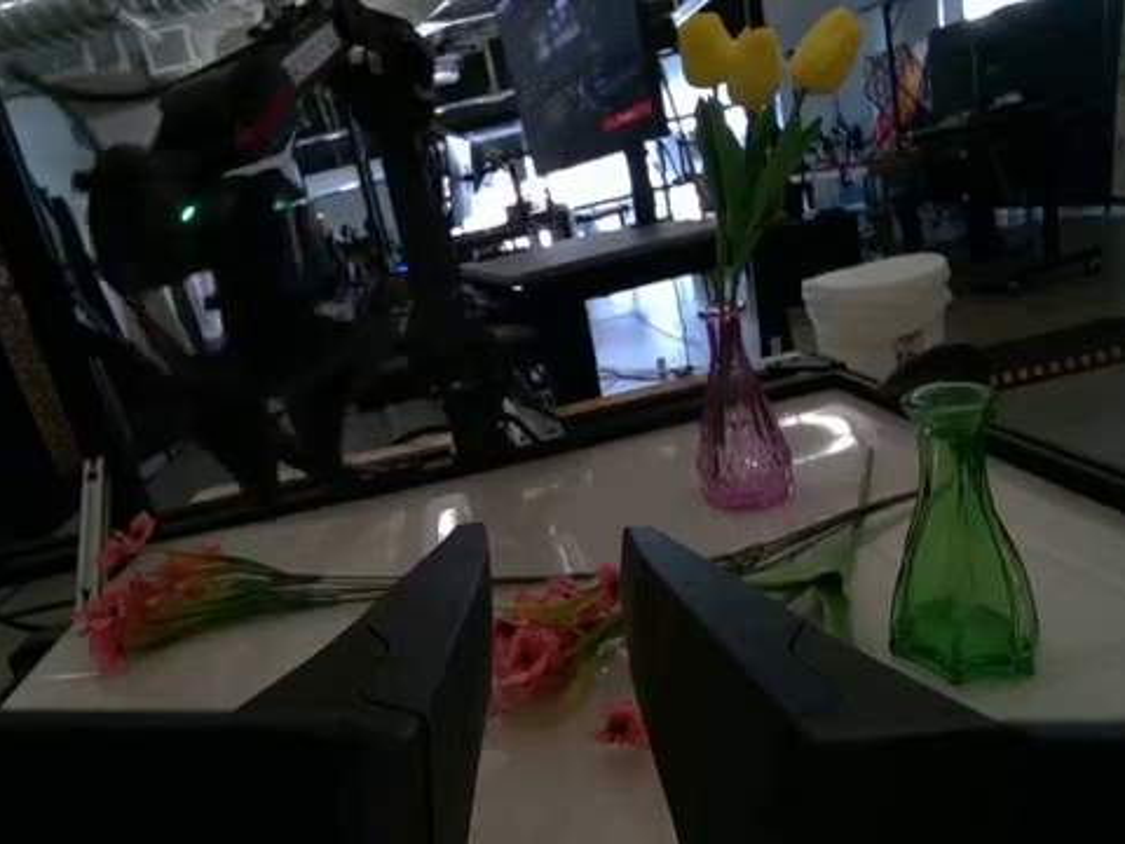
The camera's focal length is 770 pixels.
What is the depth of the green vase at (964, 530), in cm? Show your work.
Physical size: about 13.4 cm
Opposite edges: (964, 385), (964, 683)
Apparent size = 683 - 385 = 298 px
Depth = focal length * physical size / apparent size = 770 * 13.4 / 298 = 34.6 cm
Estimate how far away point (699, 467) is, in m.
0.564
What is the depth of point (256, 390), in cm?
46.5
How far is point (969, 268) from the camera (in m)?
4.511
